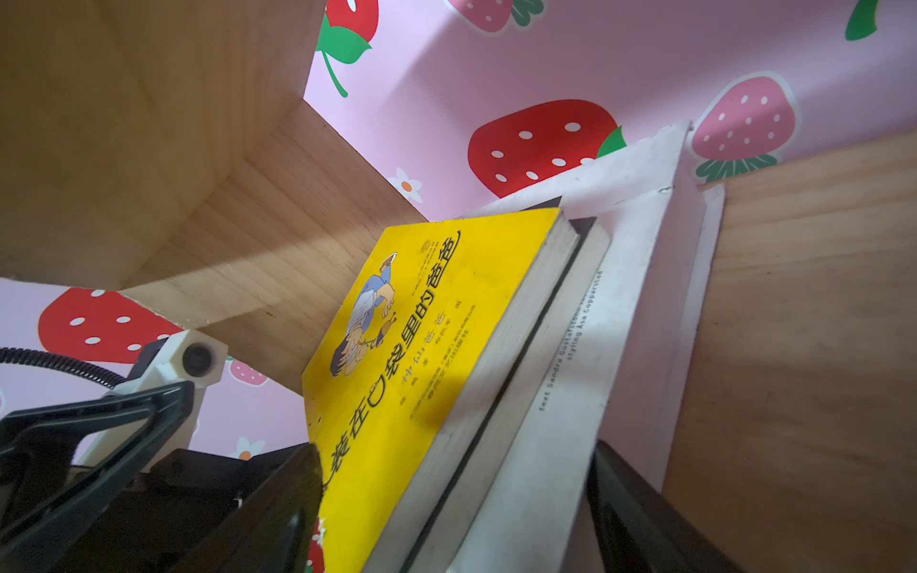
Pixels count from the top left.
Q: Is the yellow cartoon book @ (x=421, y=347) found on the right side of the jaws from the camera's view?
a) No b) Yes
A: a
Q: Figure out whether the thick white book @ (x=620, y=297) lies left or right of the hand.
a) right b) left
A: a
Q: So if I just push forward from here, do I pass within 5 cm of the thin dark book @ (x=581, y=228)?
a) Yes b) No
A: b
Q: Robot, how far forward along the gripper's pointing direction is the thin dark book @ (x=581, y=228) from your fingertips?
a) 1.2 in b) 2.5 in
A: b
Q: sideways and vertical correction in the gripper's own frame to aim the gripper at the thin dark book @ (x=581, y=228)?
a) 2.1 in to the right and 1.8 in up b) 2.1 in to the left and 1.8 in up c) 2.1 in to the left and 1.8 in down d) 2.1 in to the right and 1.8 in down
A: a
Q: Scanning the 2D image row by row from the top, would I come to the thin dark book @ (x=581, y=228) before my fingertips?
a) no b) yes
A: b
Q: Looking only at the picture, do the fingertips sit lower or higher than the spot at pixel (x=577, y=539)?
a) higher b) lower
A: a
